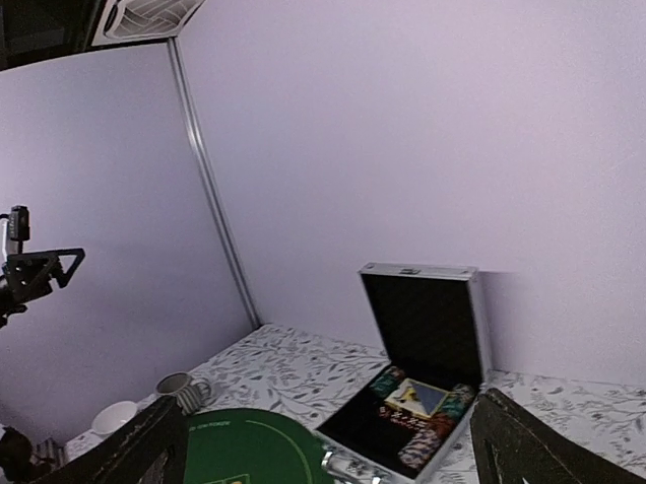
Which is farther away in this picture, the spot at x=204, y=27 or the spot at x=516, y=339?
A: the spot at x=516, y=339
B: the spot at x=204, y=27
B: the spot at x=204, y=27
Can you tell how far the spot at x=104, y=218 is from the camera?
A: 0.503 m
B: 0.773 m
B: 0.773 m
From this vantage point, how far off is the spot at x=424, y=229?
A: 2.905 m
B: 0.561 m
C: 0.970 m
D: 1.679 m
B: 0.561 m
